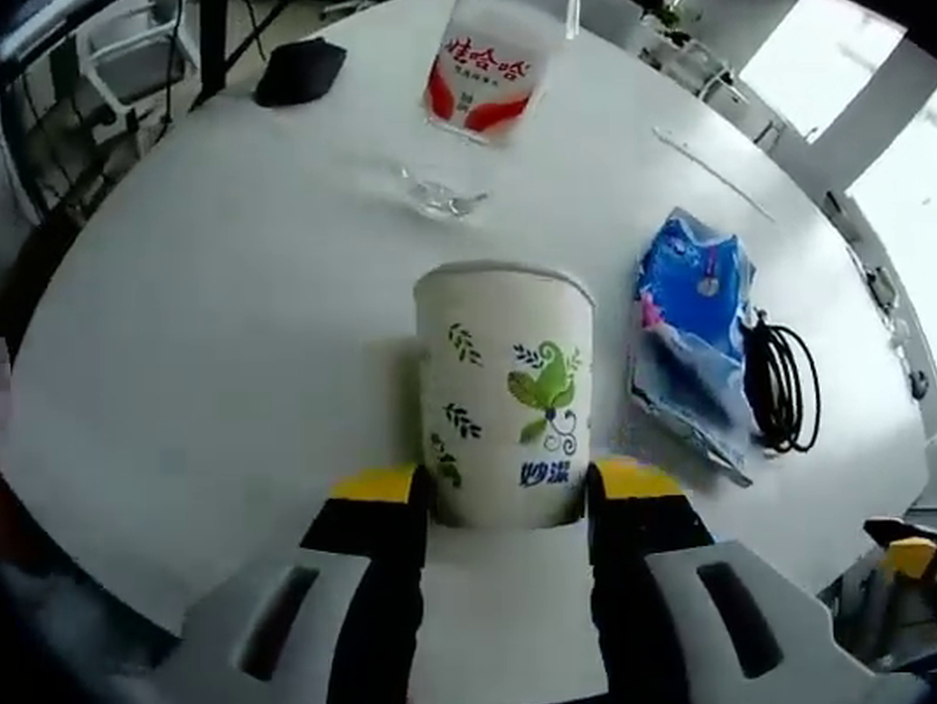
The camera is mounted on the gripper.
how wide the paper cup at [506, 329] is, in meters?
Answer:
Approximately 0.048 meters.
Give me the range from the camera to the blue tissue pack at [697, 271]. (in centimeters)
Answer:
Close to 24.3 centimeters.
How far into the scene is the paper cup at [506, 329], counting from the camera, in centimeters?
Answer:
The camera is 9.5 centimeters from the paper cup at [506, 329].
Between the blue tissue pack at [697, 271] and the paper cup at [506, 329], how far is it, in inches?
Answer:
8.0 inches or so.
